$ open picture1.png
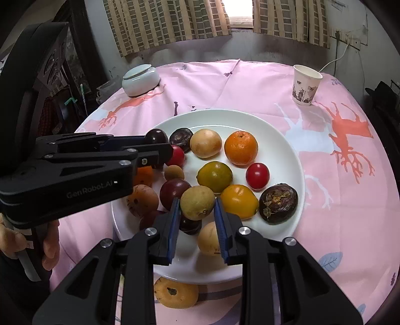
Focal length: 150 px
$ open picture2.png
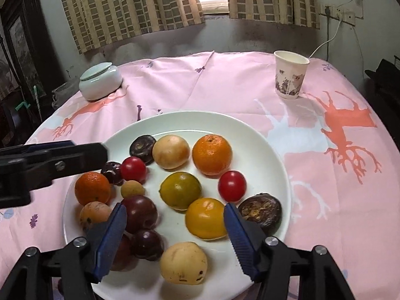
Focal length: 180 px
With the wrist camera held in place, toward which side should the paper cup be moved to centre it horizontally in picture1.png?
Left

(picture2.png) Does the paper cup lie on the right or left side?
Right

